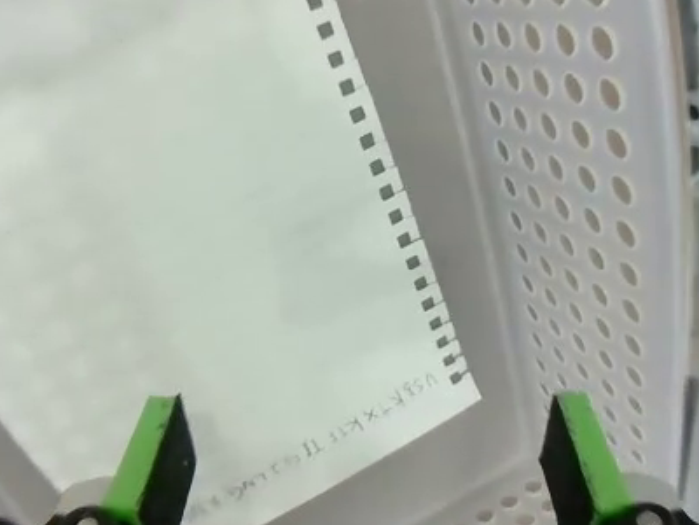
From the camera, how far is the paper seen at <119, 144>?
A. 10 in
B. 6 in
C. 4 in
B.
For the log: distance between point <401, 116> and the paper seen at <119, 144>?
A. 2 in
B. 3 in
B.
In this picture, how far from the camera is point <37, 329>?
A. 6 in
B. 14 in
A.
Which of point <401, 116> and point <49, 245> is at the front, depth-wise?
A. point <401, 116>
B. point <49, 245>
B.
